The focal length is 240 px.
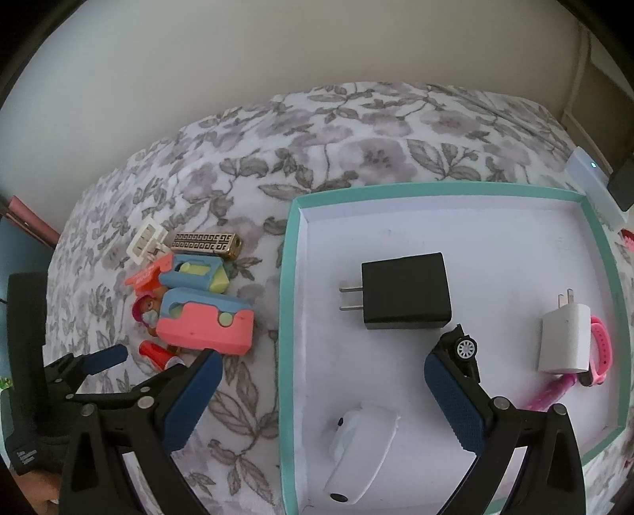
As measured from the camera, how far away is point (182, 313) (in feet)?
0.485

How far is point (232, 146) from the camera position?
10.88 inches

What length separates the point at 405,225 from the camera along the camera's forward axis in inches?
6.98

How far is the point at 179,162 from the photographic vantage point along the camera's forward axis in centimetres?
30.4

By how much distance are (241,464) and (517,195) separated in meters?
0.311

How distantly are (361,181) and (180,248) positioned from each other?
7.16 inches

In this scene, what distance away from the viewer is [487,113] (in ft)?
0.702

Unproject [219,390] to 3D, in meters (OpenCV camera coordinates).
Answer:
(-0.080, 0.087, 0.165)

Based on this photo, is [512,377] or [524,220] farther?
[524,220]

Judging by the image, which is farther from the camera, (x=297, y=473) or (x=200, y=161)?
(x=200, y=161)

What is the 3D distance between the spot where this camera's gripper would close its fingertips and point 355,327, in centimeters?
3.7

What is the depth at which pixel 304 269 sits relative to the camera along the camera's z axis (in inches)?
7.15

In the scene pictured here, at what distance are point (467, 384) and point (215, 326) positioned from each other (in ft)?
0.494

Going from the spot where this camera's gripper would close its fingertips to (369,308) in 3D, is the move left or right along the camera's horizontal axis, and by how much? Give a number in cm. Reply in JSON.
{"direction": "right", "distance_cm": 2.6}

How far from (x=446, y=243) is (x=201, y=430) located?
246 millimetres

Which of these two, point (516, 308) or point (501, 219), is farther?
point (501, 219)

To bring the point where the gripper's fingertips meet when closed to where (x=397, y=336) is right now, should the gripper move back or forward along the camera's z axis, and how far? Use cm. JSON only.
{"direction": "forward", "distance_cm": 2.1}

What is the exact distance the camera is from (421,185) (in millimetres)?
159

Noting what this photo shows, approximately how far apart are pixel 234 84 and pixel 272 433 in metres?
0.503

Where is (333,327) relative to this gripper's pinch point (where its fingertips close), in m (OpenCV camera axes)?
(0.007, -0.004, 0.033)

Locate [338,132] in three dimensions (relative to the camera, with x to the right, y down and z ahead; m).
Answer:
(0.019, -0.166, 0.239)

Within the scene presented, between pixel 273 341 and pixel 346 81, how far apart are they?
0.403m

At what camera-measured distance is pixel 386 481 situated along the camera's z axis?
115mm

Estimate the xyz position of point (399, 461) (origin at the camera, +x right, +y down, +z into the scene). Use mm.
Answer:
(50, 117, 119)

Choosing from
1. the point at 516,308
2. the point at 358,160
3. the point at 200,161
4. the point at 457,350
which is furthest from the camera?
the point at 200,161

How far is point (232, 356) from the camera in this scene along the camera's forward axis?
17.3 cm

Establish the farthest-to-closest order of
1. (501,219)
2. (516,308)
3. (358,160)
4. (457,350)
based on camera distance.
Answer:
(358,160) → (501,219) → (516,308) → (457,350)
